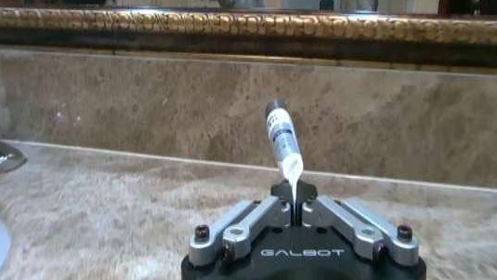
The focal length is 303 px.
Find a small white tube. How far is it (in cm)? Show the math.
Position in the image: (283, 135)
Opposite edges: (274, 153), (298, 147)
Size in pixels = sqrt((298 - 274)^2 + (153 - 147)^2) = 25 px
True size: about 1.9 cm
Depth = focal length * true size / size in pixels = 303 * 1.9 / 25 = 23.0 cm
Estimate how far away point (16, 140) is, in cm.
52.0
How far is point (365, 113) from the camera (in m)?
0.431
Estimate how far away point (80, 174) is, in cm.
44.0
